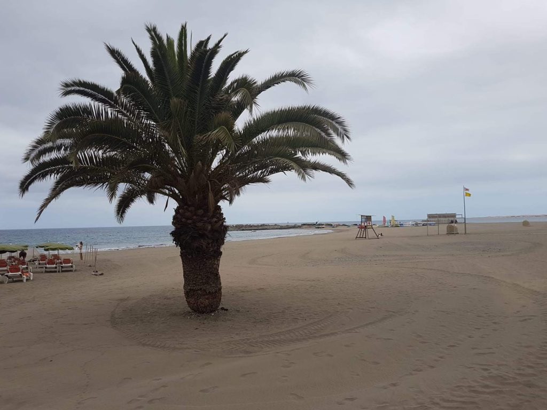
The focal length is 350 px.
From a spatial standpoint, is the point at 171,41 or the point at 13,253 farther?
the point at 13,253

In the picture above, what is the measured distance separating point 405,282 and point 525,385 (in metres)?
7.16

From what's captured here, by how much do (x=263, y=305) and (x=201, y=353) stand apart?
128 inches

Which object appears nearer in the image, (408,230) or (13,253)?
(13,253)

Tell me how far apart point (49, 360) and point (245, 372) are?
124 inches

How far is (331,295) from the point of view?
9750mm

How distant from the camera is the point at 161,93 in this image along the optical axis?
289 inches

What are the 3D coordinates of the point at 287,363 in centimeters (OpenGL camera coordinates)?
(21, -231, -515)

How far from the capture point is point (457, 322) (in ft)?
22.7

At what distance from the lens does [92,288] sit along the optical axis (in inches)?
499

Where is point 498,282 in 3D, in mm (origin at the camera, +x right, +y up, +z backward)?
(6721, -2304, -10562)

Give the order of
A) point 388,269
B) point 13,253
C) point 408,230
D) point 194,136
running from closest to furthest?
1. point 194,136
2. point 388,269
3. point 13,253
4. point 408,230

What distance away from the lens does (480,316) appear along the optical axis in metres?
7.23

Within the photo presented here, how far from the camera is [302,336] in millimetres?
6402

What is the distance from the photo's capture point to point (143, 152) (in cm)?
697

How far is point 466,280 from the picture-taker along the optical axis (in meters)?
11.0

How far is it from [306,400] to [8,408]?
3.36 metres

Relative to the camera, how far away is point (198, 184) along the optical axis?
725 centimetres

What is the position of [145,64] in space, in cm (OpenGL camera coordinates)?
(-285, 313, -786)

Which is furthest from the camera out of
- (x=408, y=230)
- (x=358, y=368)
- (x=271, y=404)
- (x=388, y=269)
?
(x=408, y=230)

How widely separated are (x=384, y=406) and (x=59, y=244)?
70.3 ft

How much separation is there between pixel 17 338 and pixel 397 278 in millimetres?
10356

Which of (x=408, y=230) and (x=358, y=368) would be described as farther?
(x=408, y=230)
